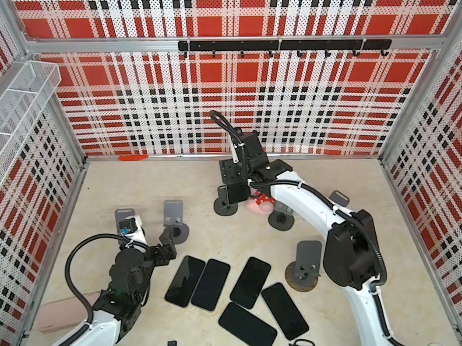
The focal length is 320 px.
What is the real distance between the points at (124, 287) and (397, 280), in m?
0.76
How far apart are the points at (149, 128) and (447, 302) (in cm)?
110.7
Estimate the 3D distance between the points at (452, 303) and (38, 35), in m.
1.41
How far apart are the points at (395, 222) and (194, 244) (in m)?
0.66
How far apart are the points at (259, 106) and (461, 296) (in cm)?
83.0
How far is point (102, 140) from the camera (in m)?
1.23
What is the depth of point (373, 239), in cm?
59.9
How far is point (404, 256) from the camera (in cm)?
98.1
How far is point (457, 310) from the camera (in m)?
0.91
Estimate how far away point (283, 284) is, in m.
0.91
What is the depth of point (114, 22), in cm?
88.2
